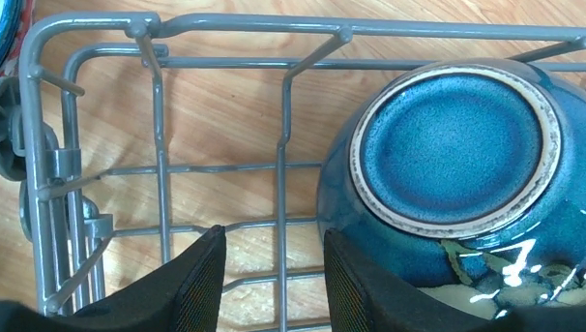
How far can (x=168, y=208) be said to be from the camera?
0.656 ft

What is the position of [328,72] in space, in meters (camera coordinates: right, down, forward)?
(0.018, -0.048, 0.216)

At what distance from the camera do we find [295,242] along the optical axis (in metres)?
0.217

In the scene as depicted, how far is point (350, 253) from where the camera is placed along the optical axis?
0.115 meters

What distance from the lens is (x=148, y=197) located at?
19.7cm

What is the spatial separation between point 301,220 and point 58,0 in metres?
0.152

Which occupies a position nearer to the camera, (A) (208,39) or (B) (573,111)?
(B) (573,111)

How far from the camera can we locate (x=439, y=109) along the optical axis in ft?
0.446

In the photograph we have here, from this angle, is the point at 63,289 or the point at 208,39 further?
the point at 208,39

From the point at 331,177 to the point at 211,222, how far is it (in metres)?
0.079

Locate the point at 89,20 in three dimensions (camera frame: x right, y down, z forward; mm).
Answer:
(-60, -43, 122)

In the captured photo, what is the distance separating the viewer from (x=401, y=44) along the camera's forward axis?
225 mm

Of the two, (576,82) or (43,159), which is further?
(576,82)

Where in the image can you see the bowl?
[477,170]

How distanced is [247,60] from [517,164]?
124 millimetres

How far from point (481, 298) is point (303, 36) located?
0.476ft

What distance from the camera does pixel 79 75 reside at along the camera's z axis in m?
0.187

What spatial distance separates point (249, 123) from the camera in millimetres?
208
